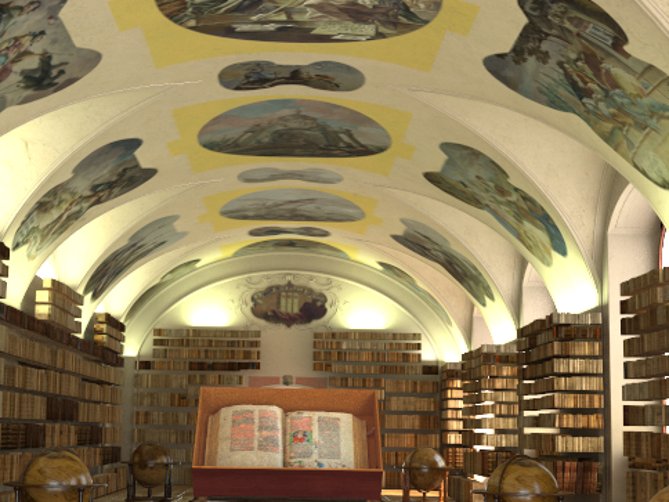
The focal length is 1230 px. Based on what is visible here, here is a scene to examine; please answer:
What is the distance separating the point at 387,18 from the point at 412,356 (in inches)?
883

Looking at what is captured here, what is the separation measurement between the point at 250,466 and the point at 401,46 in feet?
36.7

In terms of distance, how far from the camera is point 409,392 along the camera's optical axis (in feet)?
126

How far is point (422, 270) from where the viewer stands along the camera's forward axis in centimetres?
3681

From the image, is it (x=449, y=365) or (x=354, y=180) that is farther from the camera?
(x=449, y=365)

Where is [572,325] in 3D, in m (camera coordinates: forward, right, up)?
(24.05, 4.63, -1.45)

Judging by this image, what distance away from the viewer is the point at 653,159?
16835 millimetres

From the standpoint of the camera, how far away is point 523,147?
834 inches

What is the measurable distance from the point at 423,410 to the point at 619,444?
674 inches

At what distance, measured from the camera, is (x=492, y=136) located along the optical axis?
69.1 ft

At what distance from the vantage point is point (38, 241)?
23.9 m

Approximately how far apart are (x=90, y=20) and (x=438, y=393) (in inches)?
990

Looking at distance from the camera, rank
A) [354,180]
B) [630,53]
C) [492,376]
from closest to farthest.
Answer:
1. [630,53]
2. [354,180]
3. [492,376]

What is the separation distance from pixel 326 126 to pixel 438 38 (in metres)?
6.32

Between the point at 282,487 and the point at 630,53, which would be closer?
the point at 282,487

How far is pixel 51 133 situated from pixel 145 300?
18.7 m

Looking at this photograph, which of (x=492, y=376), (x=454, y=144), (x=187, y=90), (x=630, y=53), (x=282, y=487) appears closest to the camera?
(x=282, y=487)

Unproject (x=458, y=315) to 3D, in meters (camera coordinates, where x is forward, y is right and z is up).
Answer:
(37.60, 3.76, -1.98)

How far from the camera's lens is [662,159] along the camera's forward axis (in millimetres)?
16547

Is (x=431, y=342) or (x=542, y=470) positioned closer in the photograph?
(x=542, y=470)

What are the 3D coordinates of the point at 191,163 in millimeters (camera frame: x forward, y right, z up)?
(25604, -3003, 1826)

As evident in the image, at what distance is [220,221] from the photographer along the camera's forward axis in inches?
1299

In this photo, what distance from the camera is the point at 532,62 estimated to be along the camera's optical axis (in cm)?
1692
